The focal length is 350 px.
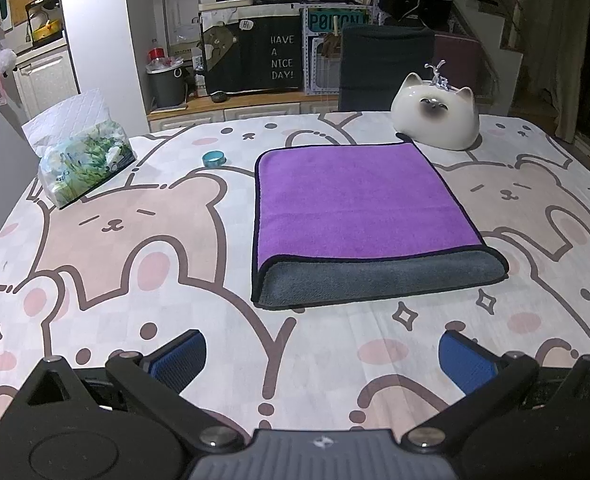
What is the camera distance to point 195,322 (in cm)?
34.8

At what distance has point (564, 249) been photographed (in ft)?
1.314

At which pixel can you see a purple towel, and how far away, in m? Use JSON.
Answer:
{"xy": [361, 204], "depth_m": 0.471}

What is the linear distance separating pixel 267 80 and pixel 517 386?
2248 millimetres

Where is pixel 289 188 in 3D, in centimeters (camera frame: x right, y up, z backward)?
(-0.9, 7.4, -50.2)

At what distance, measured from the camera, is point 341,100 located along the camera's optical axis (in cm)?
127.1

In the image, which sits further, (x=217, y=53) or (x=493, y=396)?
(x=217, y=53)

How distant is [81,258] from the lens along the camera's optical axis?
420 mm

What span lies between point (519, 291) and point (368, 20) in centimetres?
199.4

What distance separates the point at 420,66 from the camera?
1.210 metres

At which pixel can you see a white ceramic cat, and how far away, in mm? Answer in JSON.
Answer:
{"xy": [435, 119], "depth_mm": 565}

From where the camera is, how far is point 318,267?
1.233 ft

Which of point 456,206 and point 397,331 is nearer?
point 397,331

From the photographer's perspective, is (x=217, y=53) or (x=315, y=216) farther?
(x=217, y=53)

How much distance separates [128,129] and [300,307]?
7.093 ft

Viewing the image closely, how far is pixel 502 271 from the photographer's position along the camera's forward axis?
0.359m

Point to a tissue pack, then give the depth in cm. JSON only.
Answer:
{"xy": [80, 156], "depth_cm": 51.2}

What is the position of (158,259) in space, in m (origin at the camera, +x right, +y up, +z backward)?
(-0.170, -0.023, -0.415)

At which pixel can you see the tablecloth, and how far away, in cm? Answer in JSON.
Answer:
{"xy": [134, 237], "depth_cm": 44.7}

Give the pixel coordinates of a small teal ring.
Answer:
(213, 159)

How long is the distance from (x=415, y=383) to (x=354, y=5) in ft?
6.928

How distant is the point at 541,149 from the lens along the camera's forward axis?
618 millimetres
